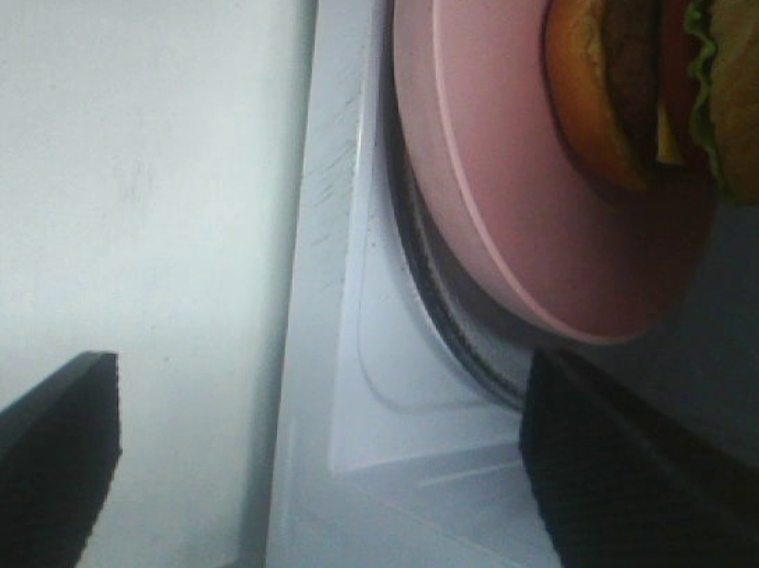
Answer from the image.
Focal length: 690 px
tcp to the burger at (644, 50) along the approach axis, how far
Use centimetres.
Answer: About 14.9 cm.
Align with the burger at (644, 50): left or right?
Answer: Right.
